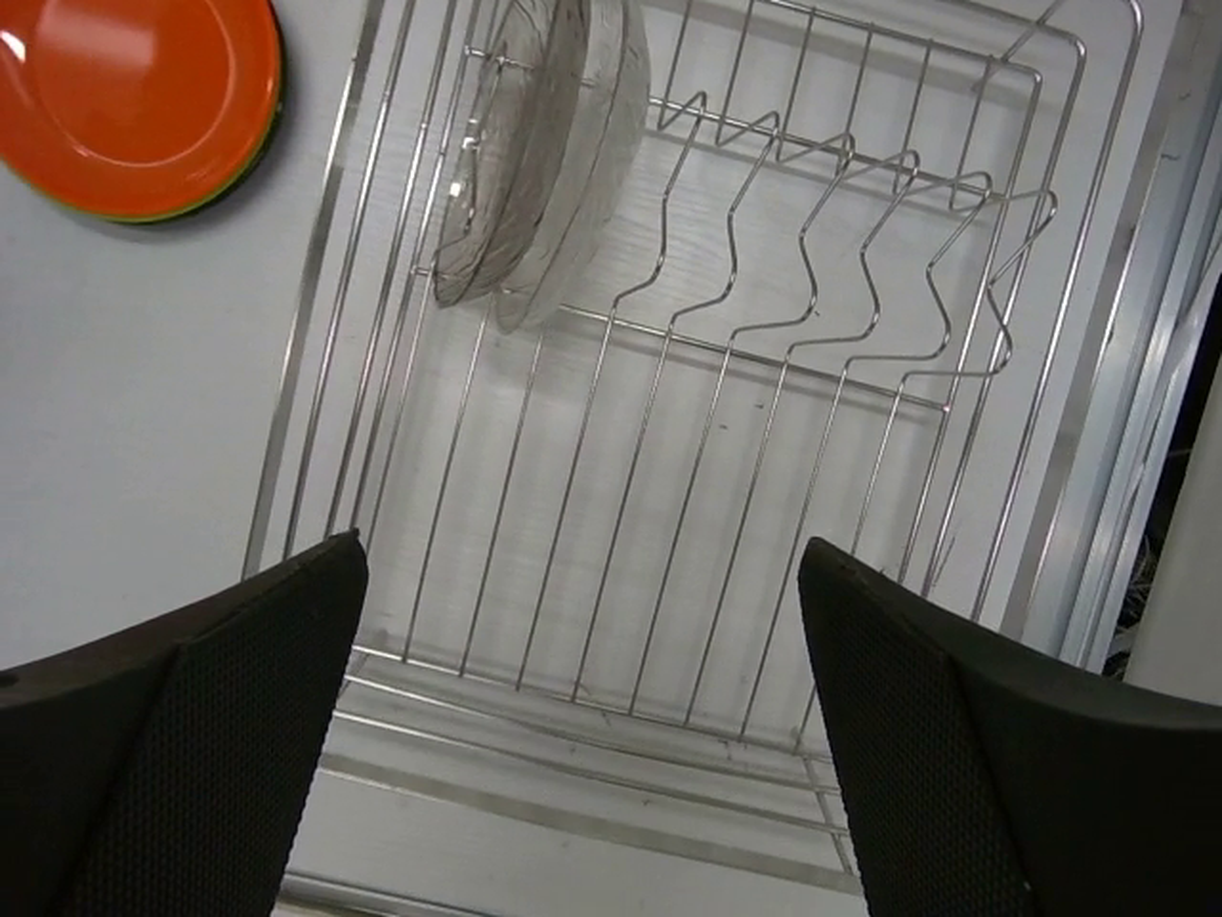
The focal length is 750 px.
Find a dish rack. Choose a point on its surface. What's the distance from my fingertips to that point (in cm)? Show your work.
Where the fingertips would meet: at (579, 553), depth ≈ 14.9 cm
Dish rack: at (804, 342), depth ≈ 39.6 cm
Ahead = object depth - fingertip depth = 39.6 - 14.9 = 24.7 cm
Right of the fingertips ≈ 10.9 cm
Down from the fingertips ≈ -8.4 cm
Straight-line distance = √(ahead² + right² + down²) = √(24.7² + 10.9² + (-8.4)²) = 28.3 cm
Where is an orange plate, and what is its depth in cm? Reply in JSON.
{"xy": [138, 104], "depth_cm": 36.8}
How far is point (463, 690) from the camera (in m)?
0.411
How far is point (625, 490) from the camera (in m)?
0.401
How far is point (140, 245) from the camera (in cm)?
38.6
